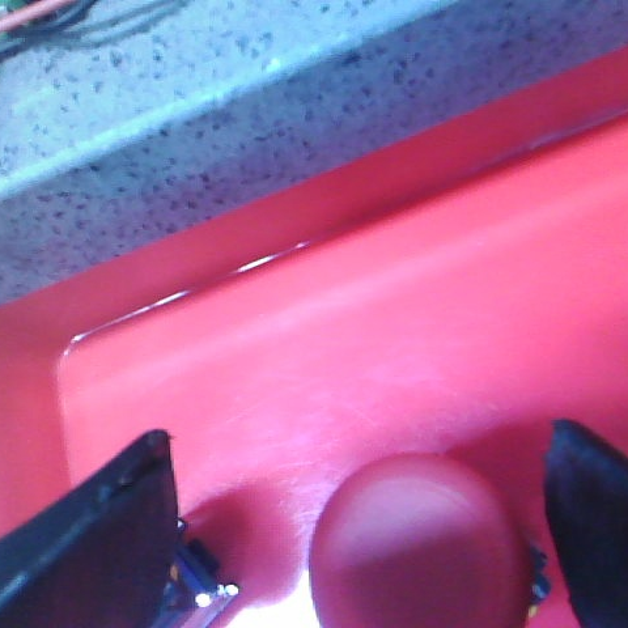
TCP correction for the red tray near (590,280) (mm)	65 right / 9 up
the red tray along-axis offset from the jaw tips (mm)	83
